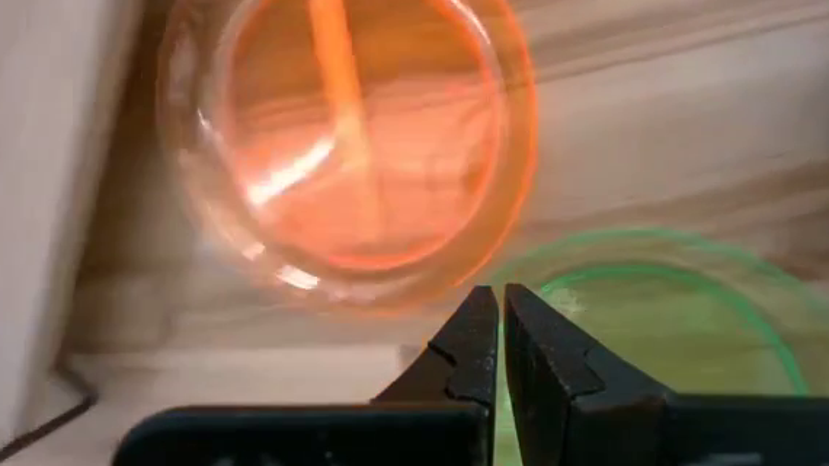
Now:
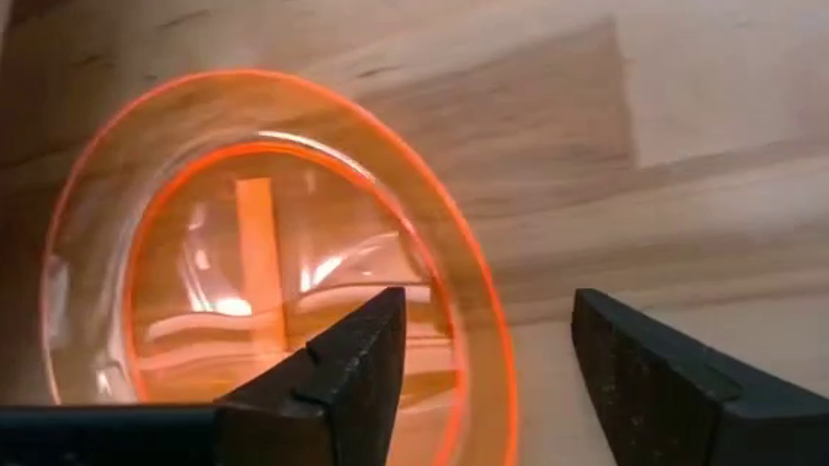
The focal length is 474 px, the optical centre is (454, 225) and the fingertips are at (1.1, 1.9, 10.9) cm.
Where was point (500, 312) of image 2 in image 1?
[531, 76]
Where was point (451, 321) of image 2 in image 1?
[497, 86]
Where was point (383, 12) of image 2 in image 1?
out of view
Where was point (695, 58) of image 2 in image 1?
out of view
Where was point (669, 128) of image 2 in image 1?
out of view
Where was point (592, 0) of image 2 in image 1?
out of view
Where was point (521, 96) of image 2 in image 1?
out of view
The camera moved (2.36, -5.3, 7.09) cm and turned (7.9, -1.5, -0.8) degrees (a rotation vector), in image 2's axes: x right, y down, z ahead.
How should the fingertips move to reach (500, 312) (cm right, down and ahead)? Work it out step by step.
Same point in image 1: (531, 76)
Lens distortion: small
With the camera's turn undone = (531, 76) rotated by (-7.9, 1.5, 0.8) degrees = (543, 146)
Shift in y = 146 - 312 = -166 px
Pixels from centre = 146 - 225 = -79 px
Depth = (focal length · move down - pixels from centre · move ahead) / shift = (474 · (-5.3) - (-79) · 7.09) / (-166) = (-2512.2 - (-560.11)) / (-166) = -1952.09 / (-166) = 11.8 cm
Right of the camera = (x - centre x) · depth / focal length = (500 - 454) · 11.8 / 474 = 1.1 cm
Down from the camera = (y - centre y) · depth / focal length = (312 - 225) · 11.8 / 474 = 2.2 cm
From the fingertips = (right, down, depth) - fingertips = (1.1, 2.2, 11.8) - (1.1, 1.9, 10.9) = (0.0, 0.3, 0.9) cm
Is that point where the fingertips would close? maybe
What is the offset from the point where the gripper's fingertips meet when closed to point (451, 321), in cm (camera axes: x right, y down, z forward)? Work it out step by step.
Same point in image 1: (497, 86)
Lens distortion: small
With the camera's turn undone = (497, 86) rotated by (-7.9, 1.5, 0.8) degrees = (510, 155)
Shift in y = 155 - 321 = -166 px
Pixels from centre = 155 - 225 = -70 px
Depth = (focal length · move down - pixels from centre · move ahead) / shift = (474 · (-5.3) - (-70) · 7.09) / (-166) = (-2512.2 - (-496.3)) / (-166) = -2015.9 / (-166) = 12.1 cm
Right of the camera = (x - centre x) · depth / focal length = (451 - 454) · 12.1 / 474 = -0.1 cm
Down from the camera = (y - centre y) · depth / focal length = (321 - 225) · 12.1 / 474 = 2.5 cm
From the fingertips = (right, down, depth) - fingertips = (-0.1, 2.5, 12.1) - (1.1, 1.9, 10.9) = (-1.2, 0.6, 1.2) cm
Is that point where the fingertips would close? maybe
